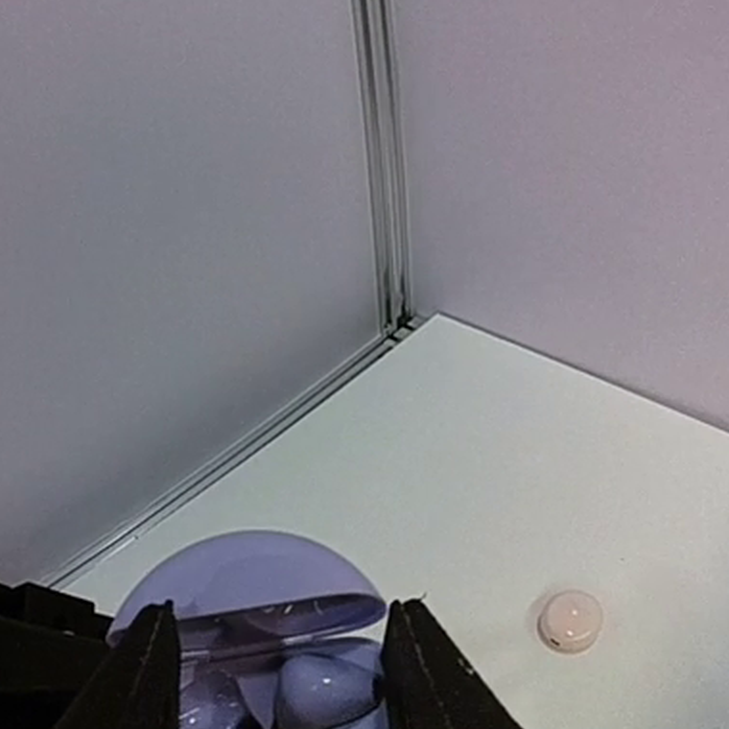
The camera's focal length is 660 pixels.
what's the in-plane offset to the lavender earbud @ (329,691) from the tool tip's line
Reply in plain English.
Adjust 0.3 inches right and 0.4 inches down.
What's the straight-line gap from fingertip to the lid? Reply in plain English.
The fingertips are 0.3 inches from the lid.
